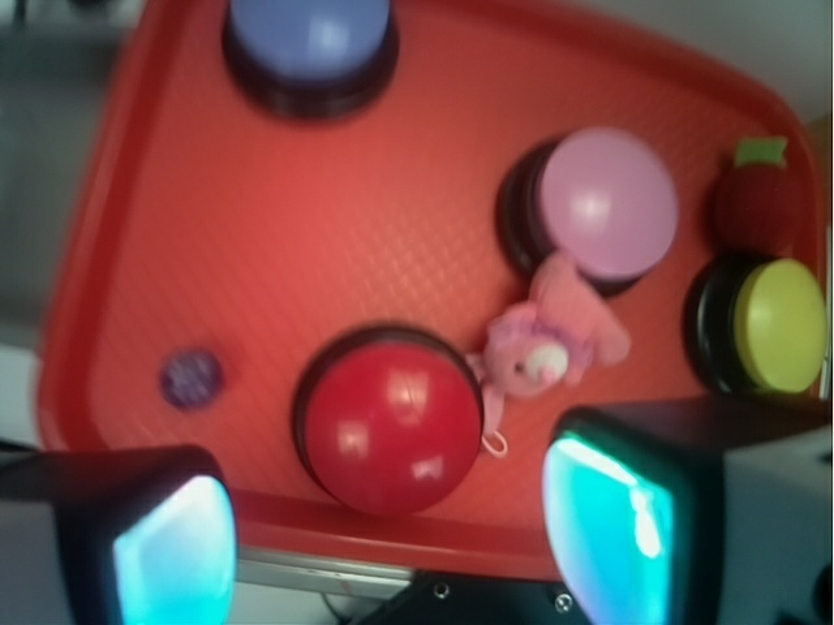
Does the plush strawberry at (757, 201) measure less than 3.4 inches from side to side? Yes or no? yes
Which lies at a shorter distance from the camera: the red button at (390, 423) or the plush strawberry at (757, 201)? Depth-wise, of the red button at (390, 423) and the plush strawberry at (757, 201), the nearer is the red button.
